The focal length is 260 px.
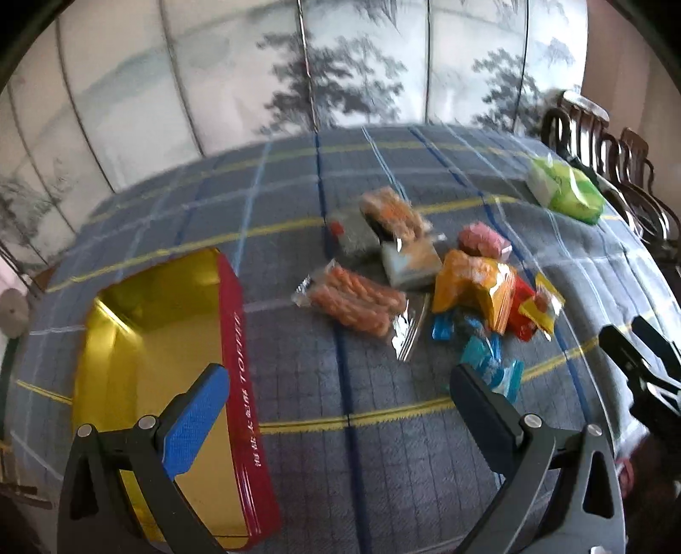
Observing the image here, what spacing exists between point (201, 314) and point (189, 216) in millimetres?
203

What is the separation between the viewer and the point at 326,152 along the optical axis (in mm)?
432

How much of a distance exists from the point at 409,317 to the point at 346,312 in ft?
0.176

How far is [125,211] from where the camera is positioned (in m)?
0.413

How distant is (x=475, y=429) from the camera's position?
7.5cm

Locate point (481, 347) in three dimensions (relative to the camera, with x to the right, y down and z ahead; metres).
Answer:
(0.106, 0.044, 0.172)

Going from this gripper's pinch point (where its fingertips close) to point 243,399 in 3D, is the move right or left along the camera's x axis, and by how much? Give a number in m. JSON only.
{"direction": "left", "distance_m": 0.065}

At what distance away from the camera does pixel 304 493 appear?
13.9 cm

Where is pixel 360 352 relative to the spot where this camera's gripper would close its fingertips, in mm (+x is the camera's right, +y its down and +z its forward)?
(17, 14, 71)

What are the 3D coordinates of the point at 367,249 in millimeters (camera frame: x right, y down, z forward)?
(27, -38, 246)

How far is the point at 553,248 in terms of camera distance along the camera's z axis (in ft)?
0.830

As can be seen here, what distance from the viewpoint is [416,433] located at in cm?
15.9

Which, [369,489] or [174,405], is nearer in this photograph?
[174,405]

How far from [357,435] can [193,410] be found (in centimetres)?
12.5

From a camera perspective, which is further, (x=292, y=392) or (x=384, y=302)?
(x=384, y=302)

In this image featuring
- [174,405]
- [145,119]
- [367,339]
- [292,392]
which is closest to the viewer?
[174,405]

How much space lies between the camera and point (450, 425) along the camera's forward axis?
0.159 meters

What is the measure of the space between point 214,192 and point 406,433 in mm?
430

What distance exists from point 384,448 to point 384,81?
112.7 centimetres

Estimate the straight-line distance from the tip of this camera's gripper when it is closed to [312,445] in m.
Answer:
0.083

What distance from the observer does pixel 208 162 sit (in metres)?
0.481

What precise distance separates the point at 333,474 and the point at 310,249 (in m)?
0.214

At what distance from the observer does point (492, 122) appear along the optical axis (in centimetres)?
92.1

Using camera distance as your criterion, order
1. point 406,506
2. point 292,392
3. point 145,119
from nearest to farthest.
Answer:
point 406,506 → point 292,392 → point 145,119

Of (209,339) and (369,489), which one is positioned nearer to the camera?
(369,489)

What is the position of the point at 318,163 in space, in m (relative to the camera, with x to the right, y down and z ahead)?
(-0.036, -0.212, 0.405)

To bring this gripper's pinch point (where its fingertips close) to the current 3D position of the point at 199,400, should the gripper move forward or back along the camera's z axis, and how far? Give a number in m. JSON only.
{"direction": "back", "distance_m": 0.051}
